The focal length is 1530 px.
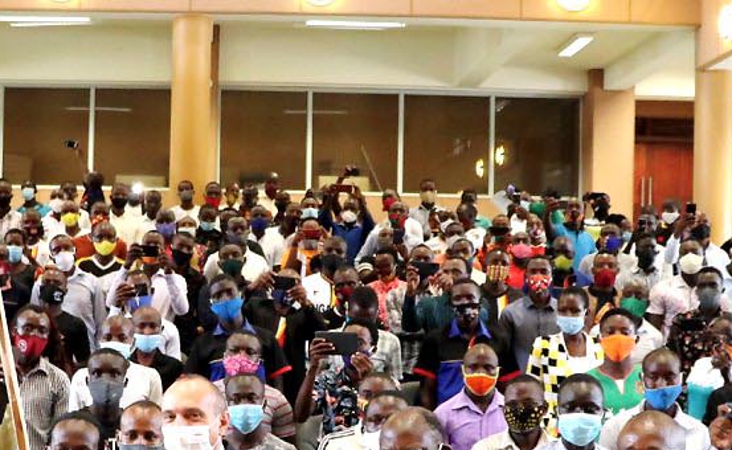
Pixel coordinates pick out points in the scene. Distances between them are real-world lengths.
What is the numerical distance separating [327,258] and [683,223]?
5307mm

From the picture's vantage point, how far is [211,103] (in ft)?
75.1

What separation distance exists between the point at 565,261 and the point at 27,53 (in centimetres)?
1240

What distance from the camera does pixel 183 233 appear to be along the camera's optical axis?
41.8ft

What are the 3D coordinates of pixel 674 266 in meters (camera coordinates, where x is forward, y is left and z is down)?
(14.36, -2.82, 0.39)

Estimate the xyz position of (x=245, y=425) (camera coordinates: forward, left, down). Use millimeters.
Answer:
(6760, 535, 894)

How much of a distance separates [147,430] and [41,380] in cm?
243

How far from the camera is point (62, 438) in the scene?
5.39 meters

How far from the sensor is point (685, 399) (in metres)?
9.00

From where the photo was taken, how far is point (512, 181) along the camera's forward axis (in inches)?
942

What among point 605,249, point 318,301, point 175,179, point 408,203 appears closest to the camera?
point 318,301

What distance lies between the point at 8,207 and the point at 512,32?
8.41 meters

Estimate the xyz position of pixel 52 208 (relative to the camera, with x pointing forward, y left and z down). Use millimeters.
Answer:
(14775, 3063, -170)

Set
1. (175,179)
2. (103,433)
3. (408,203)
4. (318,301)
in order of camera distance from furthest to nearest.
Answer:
(408,203)
(175,179)
(318,301)
(103,433)

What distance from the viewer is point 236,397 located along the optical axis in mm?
6800

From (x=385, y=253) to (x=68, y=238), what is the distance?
2.65m

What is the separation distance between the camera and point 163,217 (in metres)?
14.5

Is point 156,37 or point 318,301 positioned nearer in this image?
point 318,301

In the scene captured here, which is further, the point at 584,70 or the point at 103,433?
the point at 584,70

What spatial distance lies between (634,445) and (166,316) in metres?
6.87

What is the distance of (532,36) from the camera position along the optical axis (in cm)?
2089

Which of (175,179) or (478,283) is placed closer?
(478,283)

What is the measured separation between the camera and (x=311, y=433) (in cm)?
880
